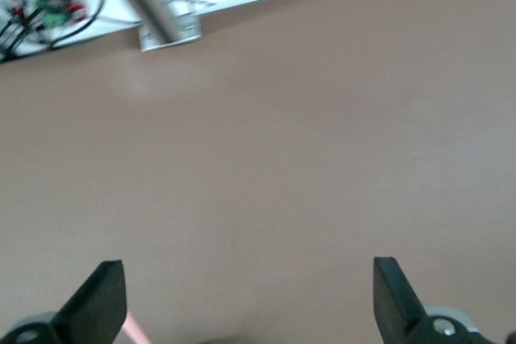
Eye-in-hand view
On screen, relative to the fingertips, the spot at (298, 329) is lower.
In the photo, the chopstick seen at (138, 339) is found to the left of the gripper.
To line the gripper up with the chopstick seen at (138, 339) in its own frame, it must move 16.1 cm down.
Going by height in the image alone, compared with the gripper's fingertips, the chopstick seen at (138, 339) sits lower.
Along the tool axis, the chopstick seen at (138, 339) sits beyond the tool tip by 18.8 cm.
